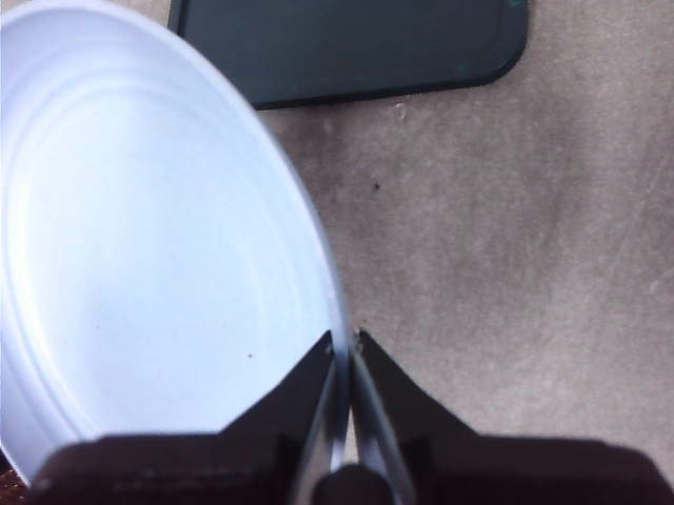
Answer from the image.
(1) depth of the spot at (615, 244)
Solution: 22.1 centimeters.
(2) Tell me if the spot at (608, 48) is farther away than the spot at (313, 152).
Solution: Nope.
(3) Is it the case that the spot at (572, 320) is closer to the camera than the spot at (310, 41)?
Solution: Yep.
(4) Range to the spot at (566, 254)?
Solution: The depth is 23.1 centimeters.
